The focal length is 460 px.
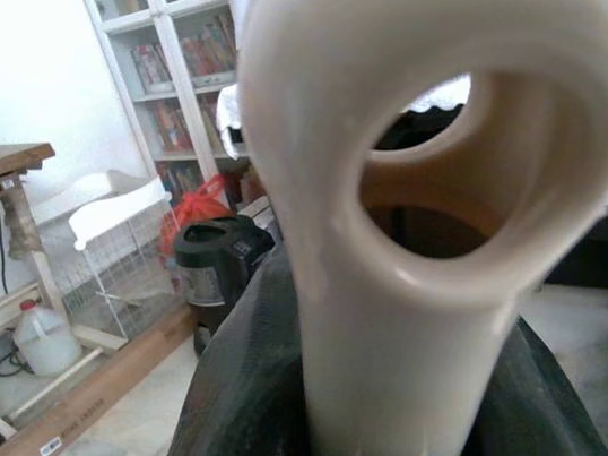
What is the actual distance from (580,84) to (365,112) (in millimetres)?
25

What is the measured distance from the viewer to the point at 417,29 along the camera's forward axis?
0.046 metres

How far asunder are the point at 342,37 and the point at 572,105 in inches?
1.12

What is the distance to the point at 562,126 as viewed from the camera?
0.054m

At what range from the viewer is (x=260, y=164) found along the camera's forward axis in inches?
2.39

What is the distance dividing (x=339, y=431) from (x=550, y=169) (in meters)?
0.044

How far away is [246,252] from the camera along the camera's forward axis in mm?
1115

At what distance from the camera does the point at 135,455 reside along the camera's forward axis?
1.068 m

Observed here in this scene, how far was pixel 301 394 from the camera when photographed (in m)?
0.061

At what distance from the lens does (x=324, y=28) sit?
48 mm

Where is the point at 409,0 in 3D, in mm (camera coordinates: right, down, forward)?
(11, -23, 45)

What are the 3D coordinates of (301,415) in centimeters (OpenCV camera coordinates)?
(0.0, 2.5, 6.1)

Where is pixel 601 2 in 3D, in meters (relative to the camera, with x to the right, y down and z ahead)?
(0.030, -0.023, 0.044)

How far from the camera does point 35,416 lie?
1.184 m

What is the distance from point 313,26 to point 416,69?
0.039 ft

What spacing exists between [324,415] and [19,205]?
4.734ft

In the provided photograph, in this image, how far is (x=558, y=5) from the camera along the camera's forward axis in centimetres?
4.4
